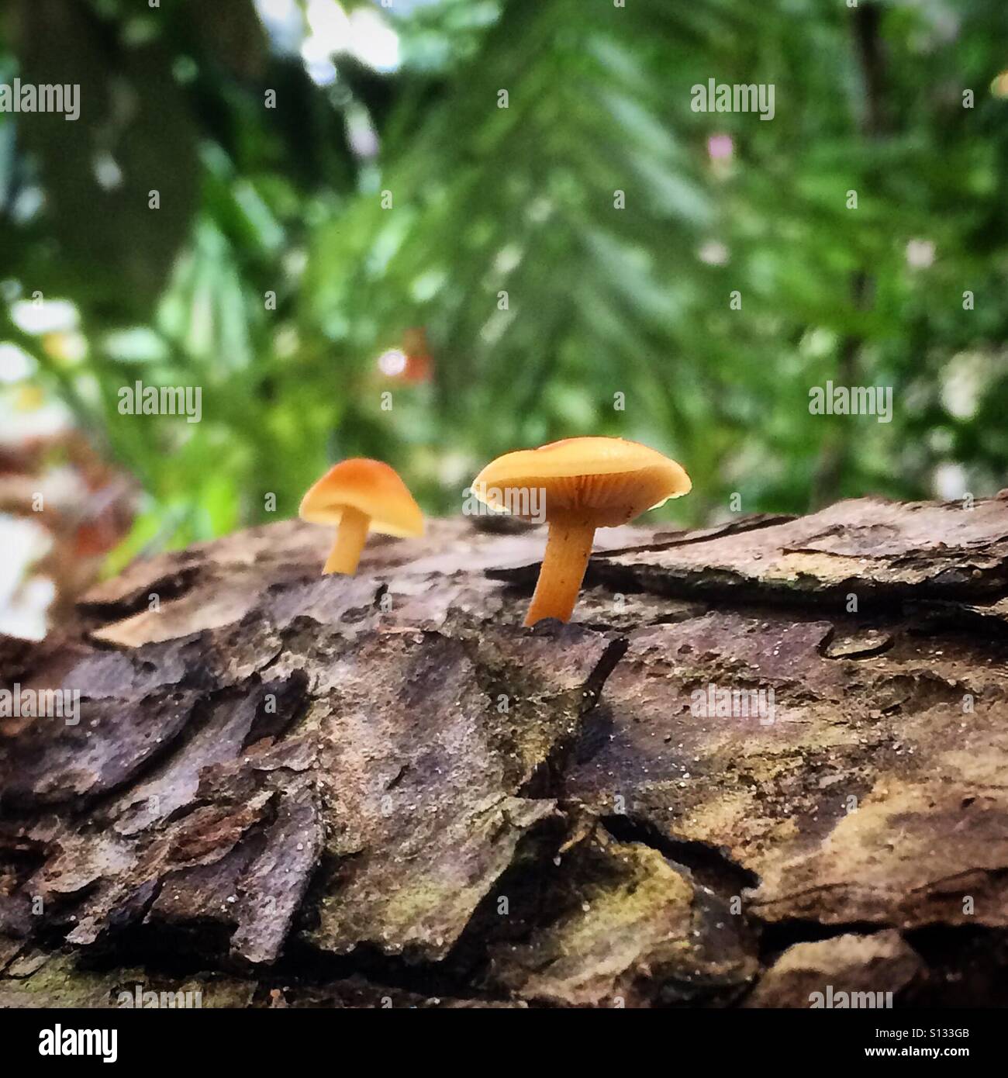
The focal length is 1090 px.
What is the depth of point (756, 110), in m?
0.183
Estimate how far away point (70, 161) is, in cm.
13.9
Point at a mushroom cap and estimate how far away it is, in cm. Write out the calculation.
Pixel: (585, 478)
Edge pixels: (472, 483), (688, 478)
Span in the image = √((688 − 472)² + (483 − 478)²) = 216 px
Real span ≈ 2.4 cm
Distance from the camera = focal length × real span ÷ span in the image = 1090 × 2.4 ÷ 216 = 12.1 cm
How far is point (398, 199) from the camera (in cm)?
17.9
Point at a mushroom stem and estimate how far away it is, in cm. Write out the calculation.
Pixel: (562, 571)
Edge pixels: (533, 624), (578, 521)
Span in the image = √((578 − 533)² + (624 − 521)²) = 112 px
Real span ≈ 1.3 cm
Distance from the camera = focal length × real span ÷ span in the image = 1090 × 1.3 ÷ 112 = 12.7 cm
